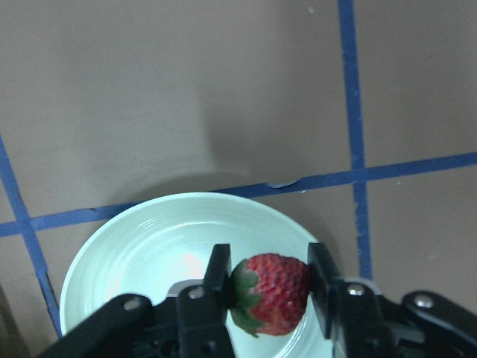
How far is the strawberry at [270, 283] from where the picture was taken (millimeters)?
135 mm
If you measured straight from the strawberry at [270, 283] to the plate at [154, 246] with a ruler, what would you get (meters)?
0.128 m
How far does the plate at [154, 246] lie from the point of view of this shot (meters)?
0.240 m
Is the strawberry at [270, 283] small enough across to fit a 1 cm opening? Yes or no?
no
